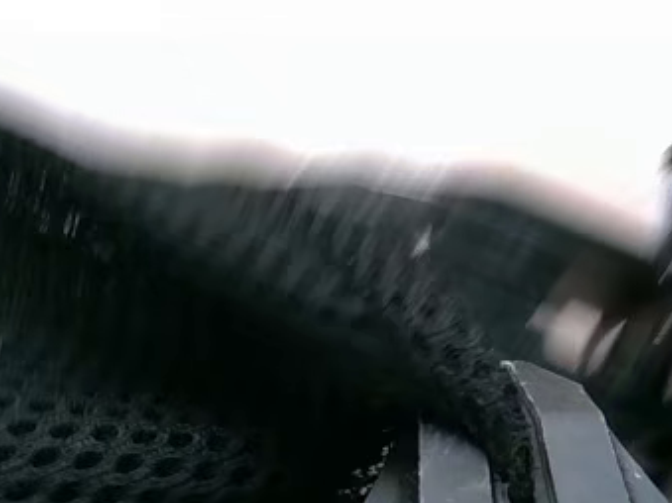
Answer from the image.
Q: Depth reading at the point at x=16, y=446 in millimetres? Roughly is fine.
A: roughly 84 millimetres
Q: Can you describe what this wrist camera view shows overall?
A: A dark, mesh-like material with small holes fills much of the view, beneath a bright white area. Grey gripper fingers reach in at the lower right, close to the dark material. A pale, indistinct patch shows at the right side.
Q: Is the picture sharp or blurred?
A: Mostly blurred by motion
